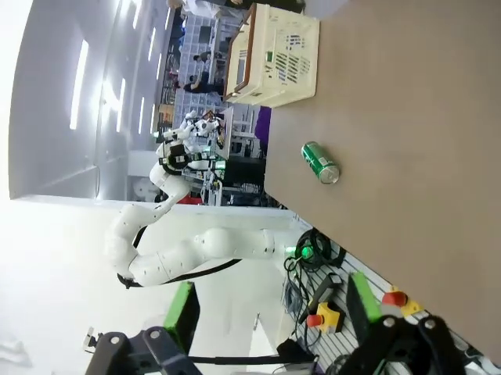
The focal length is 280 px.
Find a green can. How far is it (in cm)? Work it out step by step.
Pixel: (314, 154)
Opposite edges: (312, 169), (328, 156)
Span in pixels = √((328 − 312)² + (169 − 156)²) = 21 px
Physical span ≈ 4.8 cm
Distance = focal length × physical span / span in pixels = 280 × 4.8 / 21 = 64.0 cm
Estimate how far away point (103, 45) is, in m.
3.073
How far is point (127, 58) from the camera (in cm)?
423.5
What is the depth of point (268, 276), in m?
2.121
